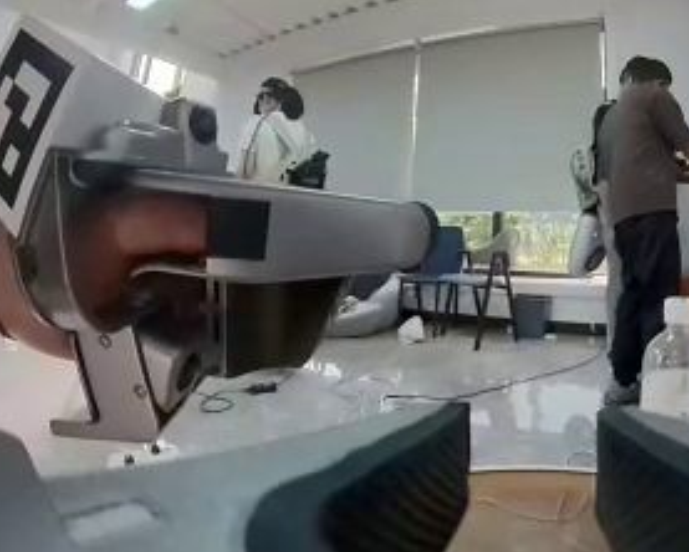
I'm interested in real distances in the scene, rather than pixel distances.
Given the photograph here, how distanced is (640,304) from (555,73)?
97.90 inches

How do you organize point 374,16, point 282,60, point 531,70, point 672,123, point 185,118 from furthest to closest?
point 282,60 → point 374,16 → point 531,70 → point 672,123 → point 185,118

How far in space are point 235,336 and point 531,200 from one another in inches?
126.12

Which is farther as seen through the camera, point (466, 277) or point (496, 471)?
point (466, 277)

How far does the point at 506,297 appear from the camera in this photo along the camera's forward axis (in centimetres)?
287.2

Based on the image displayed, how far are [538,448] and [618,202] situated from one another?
1.024 meters

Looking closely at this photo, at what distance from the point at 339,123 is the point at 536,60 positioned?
2.325 m

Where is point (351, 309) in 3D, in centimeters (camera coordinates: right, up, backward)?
(5.3, -26.2, -308.7)

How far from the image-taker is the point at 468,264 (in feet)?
9.948

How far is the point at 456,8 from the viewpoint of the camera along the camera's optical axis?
301.3 cm

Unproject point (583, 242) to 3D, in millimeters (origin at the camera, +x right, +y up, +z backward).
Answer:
(1450, 186, -1994)

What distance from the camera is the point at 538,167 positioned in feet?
9.190

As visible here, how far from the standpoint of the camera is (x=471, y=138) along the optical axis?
3.202 metres

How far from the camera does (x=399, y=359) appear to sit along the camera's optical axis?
98.03 inches

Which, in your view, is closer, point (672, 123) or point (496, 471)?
point (496, 471)

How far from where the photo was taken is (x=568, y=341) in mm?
2412

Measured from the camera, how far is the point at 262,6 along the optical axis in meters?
3.747

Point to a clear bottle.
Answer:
(680,359)
